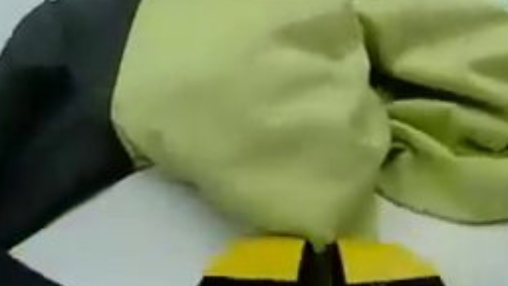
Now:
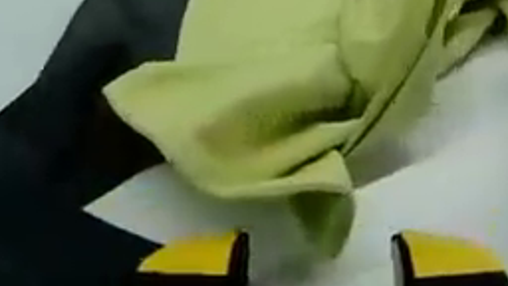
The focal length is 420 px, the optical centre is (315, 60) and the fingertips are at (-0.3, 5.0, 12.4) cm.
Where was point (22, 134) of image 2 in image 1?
out of view
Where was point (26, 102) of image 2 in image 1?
out of view
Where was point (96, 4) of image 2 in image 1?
[36, 25]
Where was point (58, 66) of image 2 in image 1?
out of view
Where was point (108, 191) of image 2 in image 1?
[39, 229]
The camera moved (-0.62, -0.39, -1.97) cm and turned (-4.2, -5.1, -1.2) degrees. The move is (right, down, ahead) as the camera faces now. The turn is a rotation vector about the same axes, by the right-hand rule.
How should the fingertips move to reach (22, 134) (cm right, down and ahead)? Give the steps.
In image 1: out of view, so can't triangulate
Depth by eye ≈ 14.9 cm
Right of the camera ≈ -12.9 cm
Down from the camera ≈ 3.2 cm
From the fingertips = (right, down, depth) − fingertips = (-12.9, 3.2, 14.9) − (-0.3, 5.0, 12.4) = (-12.6, -1.8, 2.5) cm
If I closed now, would that point be between the fingertips? no
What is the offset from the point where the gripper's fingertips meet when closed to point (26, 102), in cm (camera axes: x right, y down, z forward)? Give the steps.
In image 1: out of view, so can't triangulate
Depth by eye ≈ 16.3 cm
Right of the camera ≈ -13.7 cm
Down from the camera ≈ 2.0 cm
From the fingertips = (right, down, depth) − fingertips = (-13.7, 2.0, 16.3) − (-0.3, 5.0, 12.4) = (-13.4, -3.0, 3.9) cm
If I closed now, would that point be between the fingertips? no
